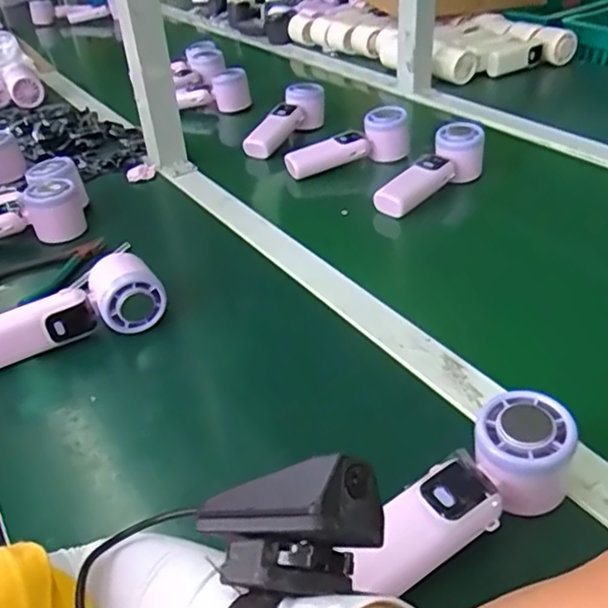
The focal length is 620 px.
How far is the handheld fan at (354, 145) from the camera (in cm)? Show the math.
Opposite edges: (284, 157), (409, 132)
True size ≈ 16.7 cm
Apparent size = √((409 − 284)² + (157 − 132)²) = 127 px
Distance = focal length × true size ÷ apparent size = 620 × 16.7 ÷ 127 = 81.5 cm
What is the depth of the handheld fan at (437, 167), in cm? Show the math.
Opposite edges: (481, 127), (391, 217)
True size ≈ 15.1 cm
Apparent size = √((481 − 391)² + (217 − 127)²) = 127 px
Distance = focal length × true size ÷ apparent size = 620 × 15.1 ÷ 127 = 73.7 cm
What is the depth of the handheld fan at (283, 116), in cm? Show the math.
Opposite edges: (242, 144), (324, 95)
True size ≈ 13.8 cm
Apparent size = √((324 − 242)² + (144 − 95)²) = 96 px
Distance = focal length × true size ÷ apparent size = 620 × 13.8 ÷ 96 = 89.1 cm
